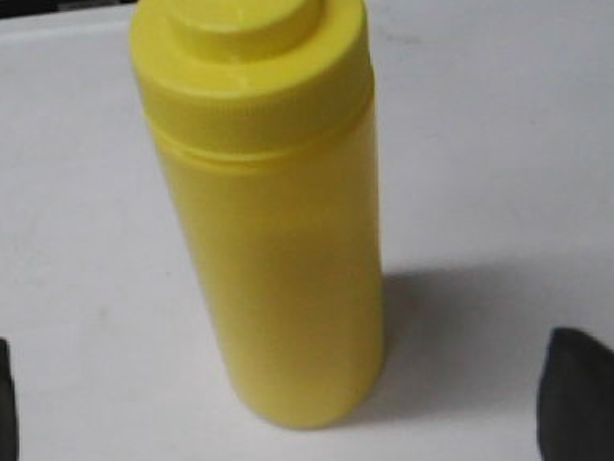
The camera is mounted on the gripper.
[INFO] the bottle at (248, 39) distance along gripper axis: 8 centimetres
[INFO] required lateral move for the bottle: Left
[INFO] vertical TCP jog to the bottle in wrist frame: 4 centimetres up
